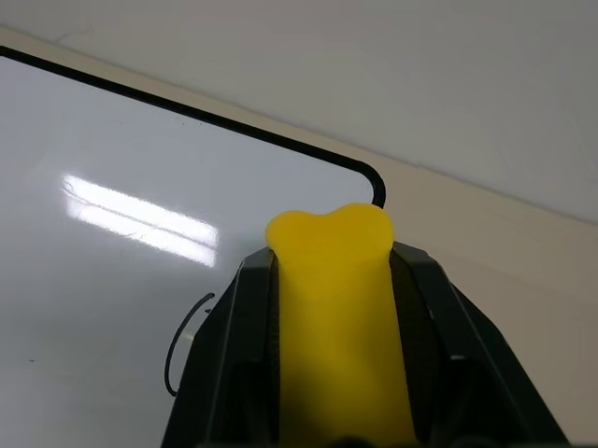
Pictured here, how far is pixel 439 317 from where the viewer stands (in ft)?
0.222

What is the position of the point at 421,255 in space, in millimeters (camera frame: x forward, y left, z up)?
(88, -31, -8)

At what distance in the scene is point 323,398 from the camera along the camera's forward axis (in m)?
0.081

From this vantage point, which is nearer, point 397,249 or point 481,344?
point 481,344

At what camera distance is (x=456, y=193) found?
19.4 cm

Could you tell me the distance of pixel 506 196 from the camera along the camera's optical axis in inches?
7.77

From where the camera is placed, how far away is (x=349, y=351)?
8.4cm

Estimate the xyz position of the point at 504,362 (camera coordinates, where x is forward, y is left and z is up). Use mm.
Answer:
(63, -36, -24)

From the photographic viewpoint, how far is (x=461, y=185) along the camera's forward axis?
19.6 cm

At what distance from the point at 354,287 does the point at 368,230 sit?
0.054ft

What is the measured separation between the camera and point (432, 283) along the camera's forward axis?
0.076 m

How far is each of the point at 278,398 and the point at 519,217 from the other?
179mm

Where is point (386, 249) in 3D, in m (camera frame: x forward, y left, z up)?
(0.095, -0.024, -0.007)

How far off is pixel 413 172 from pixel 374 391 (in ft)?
0.446

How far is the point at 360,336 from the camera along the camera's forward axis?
8.5cm

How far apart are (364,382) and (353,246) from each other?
0.032 meters

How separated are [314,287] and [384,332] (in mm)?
19

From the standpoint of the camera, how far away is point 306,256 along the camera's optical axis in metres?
0.093
